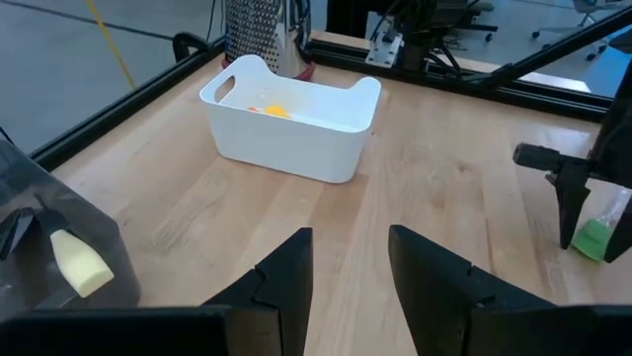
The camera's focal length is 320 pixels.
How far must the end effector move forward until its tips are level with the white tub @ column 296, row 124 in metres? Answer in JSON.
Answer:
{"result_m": 0.238}
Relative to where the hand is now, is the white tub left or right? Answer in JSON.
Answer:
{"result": "left"}
